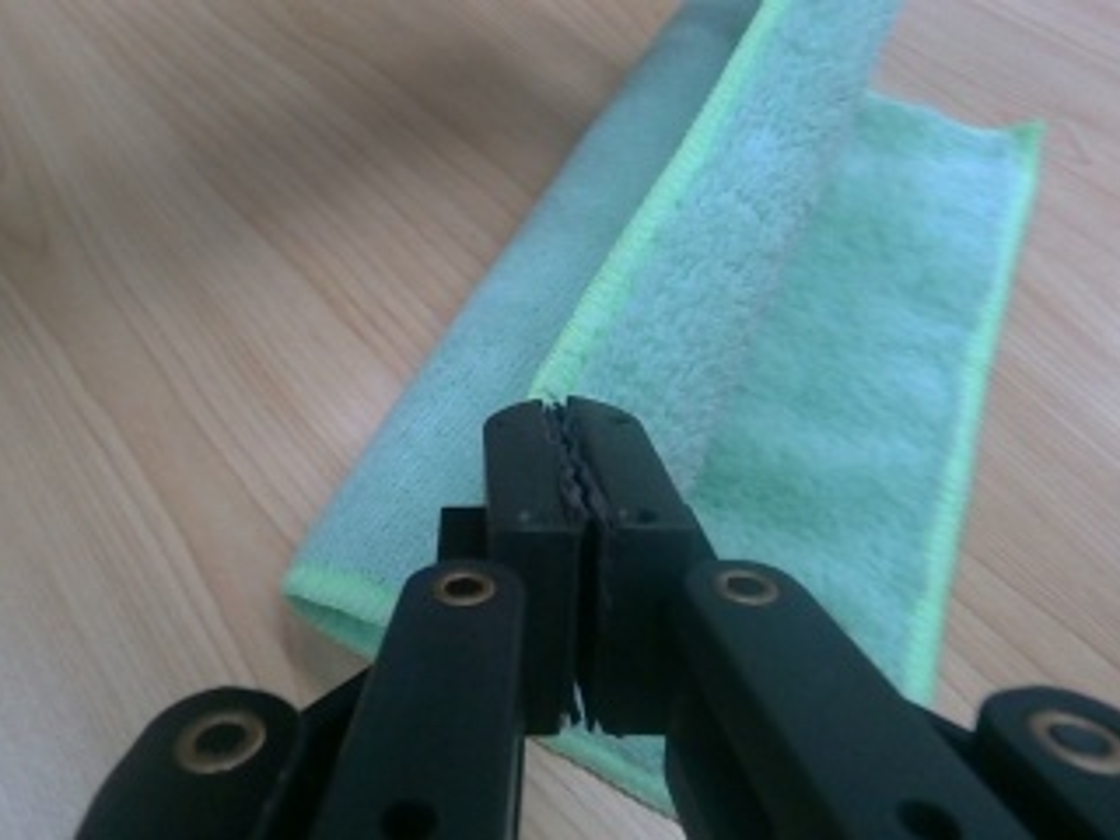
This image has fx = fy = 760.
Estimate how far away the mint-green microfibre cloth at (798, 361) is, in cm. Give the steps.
Physical size ≈ 14.1 cm
Edges: (472, 295), (983, 399)
Size in pixels = √((983 - 472)² + (399 - 295)²) = 521 px
Depth = focal length · physical size / size in pixels = 760 · 14.1 / 521 = 20.6 cm
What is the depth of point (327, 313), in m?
0.218
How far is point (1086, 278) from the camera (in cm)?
22.5
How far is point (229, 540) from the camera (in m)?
0.183
